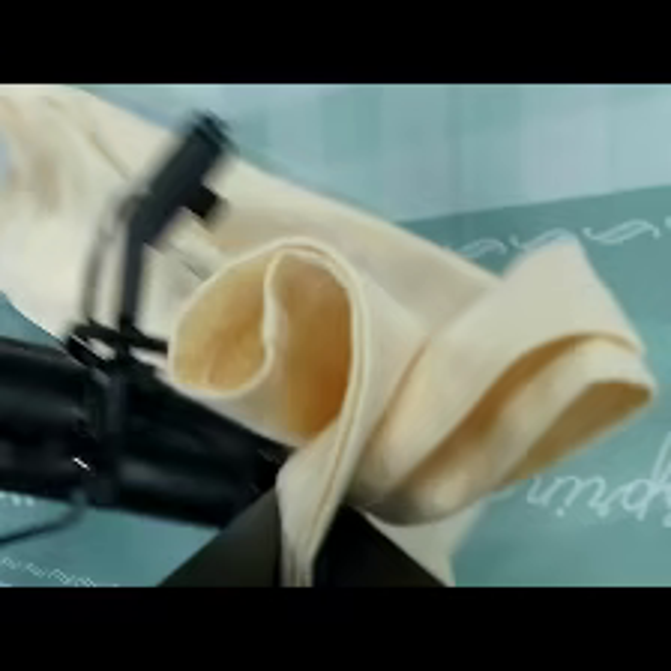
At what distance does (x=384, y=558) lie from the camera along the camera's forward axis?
0.143 metres

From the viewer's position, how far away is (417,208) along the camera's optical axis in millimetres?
383

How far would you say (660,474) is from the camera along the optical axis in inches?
12.34

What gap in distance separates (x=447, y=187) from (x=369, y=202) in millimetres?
48

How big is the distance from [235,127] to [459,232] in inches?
6.90

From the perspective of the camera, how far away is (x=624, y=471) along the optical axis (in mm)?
322

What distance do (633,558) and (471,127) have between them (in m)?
0.230

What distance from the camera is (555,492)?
341mm

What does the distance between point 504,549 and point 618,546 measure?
5.4 cm

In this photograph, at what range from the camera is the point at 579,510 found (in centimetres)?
33.5

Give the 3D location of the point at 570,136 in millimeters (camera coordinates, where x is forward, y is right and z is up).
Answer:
(335, 136, 115)

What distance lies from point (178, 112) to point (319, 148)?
12.2 cm

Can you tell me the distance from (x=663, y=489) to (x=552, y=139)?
175mm

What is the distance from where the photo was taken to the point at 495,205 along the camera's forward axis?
358 millimetres

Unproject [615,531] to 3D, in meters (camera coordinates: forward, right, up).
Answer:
(0.327, 0.154, -0.075)

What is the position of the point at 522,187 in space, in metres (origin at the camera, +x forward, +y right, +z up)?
(0.350, 0.118, 0.095)

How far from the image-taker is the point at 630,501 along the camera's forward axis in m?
0.322

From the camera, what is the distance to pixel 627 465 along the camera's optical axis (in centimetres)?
32.1
